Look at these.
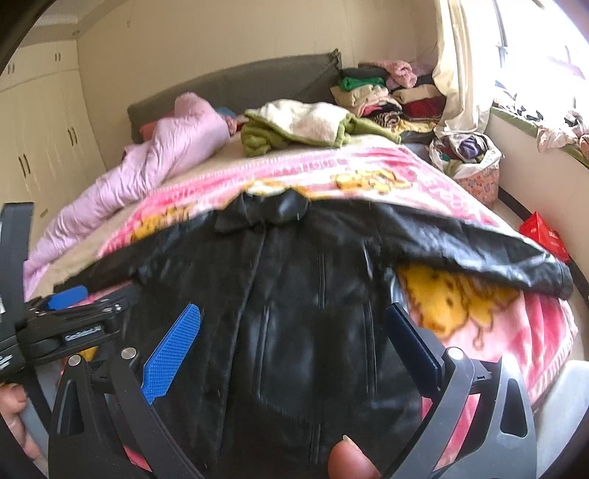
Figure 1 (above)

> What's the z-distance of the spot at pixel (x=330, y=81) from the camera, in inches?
65.2
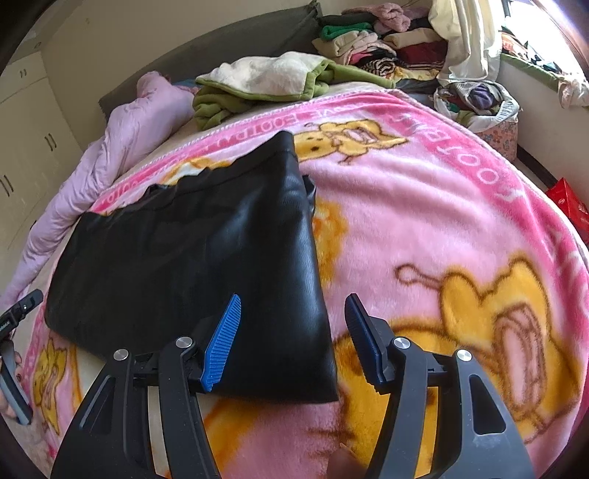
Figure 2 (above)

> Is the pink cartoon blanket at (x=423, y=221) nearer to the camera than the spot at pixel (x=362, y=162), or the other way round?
pink cartoon blanket at (x=423, y=221)
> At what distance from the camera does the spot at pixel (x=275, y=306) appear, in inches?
5.1
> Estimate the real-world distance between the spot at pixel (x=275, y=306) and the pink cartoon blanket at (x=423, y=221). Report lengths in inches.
6.0
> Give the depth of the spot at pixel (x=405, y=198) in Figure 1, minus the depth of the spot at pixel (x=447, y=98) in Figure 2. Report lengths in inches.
-15.6
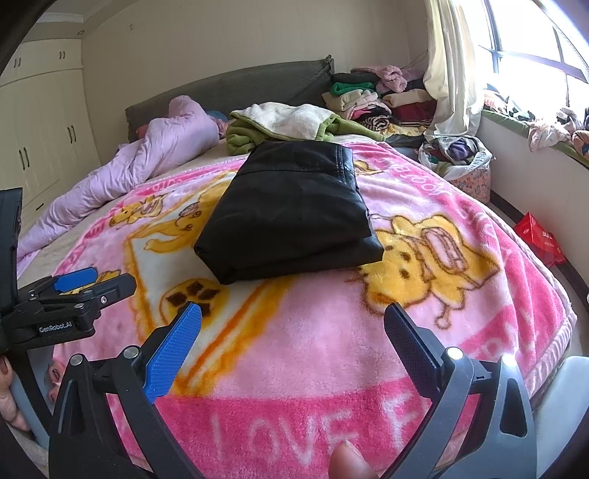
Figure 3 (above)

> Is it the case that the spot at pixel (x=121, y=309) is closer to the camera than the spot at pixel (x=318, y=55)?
Yes.
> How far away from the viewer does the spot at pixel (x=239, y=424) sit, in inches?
5.4
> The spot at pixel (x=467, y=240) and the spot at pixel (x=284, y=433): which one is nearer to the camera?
spot at pixel (x=284, y=433)
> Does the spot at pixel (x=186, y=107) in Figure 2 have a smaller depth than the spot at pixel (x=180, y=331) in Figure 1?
No.
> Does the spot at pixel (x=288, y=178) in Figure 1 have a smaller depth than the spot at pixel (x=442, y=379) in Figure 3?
No.
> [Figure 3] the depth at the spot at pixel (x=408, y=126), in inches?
55.7
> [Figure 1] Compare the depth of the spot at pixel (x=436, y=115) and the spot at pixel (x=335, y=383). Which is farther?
spot at pixel (x=436, y=115)
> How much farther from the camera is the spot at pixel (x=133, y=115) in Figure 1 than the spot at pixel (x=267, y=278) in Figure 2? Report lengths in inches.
58.6
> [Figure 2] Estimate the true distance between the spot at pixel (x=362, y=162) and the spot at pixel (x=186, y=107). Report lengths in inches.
42.3
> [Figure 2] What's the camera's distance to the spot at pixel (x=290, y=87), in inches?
24.0
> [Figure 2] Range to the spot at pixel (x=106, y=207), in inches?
18.7
